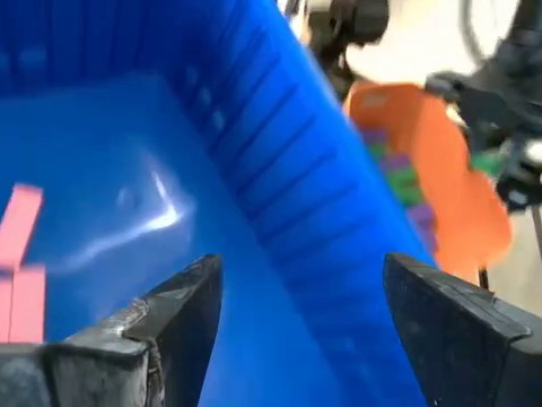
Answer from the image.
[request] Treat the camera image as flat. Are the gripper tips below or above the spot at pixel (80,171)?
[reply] In the camera image, the gripper tips are below the spot at pixel (80,171).
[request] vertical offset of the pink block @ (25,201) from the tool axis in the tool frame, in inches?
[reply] It's 2.3 in down in the gripper's frame.
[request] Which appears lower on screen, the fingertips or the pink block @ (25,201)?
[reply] The fingertips are lower in the image.
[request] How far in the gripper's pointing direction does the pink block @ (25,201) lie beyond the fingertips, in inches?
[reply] Close to 9.1 in.
